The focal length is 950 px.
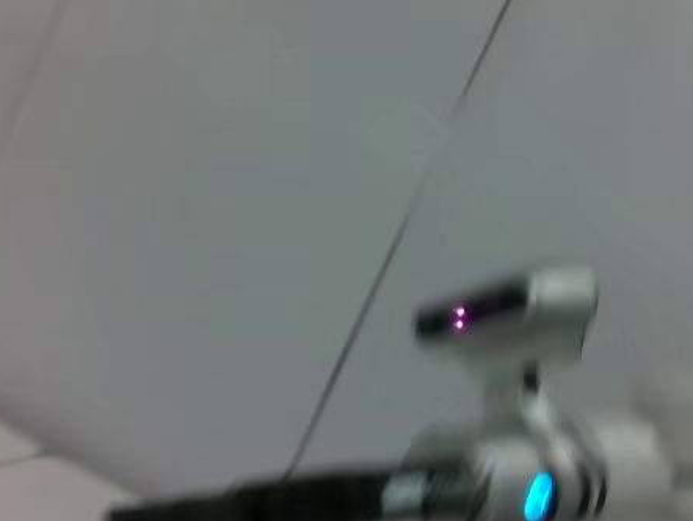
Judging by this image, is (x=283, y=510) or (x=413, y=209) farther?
(x=413, y=209)

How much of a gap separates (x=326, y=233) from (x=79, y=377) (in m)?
0.261

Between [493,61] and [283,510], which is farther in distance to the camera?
[493,61]

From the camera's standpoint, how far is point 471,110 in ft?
2.684

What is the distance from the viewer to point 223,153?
842 mm

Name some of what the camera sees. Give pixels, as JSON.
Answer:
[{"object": "thin dark bar", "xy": [265, 504]}]

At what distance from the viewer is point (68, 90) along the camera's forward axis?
86.0cm

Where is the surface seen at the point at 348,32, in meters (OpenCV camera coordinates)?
(0.002, -0.197, 0.832)

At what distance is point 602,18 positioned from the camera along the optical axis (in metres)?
0.811

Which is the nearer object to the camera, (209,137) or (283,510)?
(283,510)

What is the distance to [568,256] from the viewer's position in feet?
2.634

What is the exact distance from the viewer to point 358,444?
816 millimetres

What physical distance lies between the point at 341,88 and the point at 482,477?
45.8 cm

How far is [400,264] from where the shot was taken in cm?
81.9

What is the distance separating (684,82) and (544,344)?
1.293ft

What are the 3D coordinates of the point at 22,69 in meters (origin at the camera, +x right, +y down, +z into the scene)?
(-0.295, -0.174, 0.865)

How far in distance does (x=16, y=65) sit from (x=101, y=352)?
0.273m

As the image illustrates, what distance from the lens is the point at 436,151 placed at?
82.0 cm
